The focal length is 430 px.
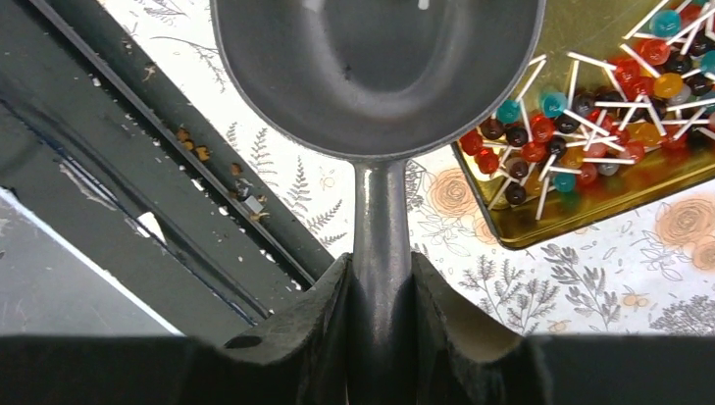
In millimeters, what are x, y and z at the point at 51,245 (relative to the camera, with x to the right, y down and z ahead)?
(-238, 34, 343)

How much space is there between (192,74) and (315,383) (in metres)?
0.248

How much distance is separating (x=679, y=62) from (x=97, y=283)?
1.452 feet

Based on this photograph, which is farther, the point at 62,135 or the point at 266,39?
the point at 62,135

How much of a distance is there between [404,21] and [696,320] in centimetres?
37.8

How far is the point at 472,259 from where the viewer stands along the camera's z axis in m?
0.325

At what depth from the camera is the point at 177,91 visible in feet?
0.973

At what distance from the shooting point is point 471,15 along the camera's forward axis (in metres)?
0.119

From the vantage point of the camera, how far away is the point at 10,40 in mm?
271

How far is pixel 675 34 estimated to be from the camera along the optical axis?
0.222 metres

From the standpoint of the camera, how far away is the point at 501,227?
0.279 m

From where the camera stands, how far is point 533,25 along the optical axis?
96 millimetres

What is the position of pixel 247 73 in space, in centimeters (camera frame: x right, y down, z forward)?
(-2.8, -3.3, 11.2)

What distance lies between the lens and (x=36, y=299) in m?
0.374

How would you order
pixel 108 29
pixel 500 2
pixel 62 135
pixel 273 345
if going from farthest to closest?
1. pixel 62 135
2. pixel 108 29
3. pixel 500 2
4. pixel 273 345

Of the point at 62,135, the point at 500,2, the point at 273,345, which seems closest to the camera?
the point at 273,345

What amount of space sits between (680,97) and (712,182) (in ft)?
0.290

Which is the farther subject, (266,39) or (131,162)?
(131,162)

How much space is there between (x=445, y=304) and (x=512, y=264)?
0.835 ft

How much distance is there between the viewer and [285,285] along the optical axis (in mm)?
350

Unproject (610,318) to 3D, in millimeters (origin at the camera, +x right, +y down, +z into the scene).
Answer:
(215, 98, 344)

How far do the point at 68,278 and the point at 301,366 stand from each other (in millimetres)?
376

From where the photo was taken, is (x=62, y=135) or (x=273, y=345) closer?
(x=273, y=345)
